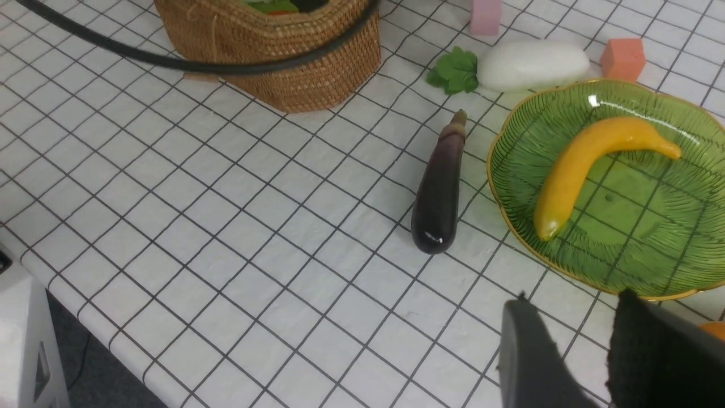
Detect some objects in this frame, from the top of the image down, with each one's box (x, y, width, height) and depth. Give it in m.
woven basket: [154, 0, 227, 113], 0.563 m
orange block: [600, 38, 46, 44], 0.576 m
white radish: [477, 40, 113, 52], 0.574 m
green bowl: [487, 79, 238, 221], 0.507 m
purple eggplant: [411, 110, 56, 144], 0.484 m
yellow banana: [534, 117, 147, 124], 0.466 m

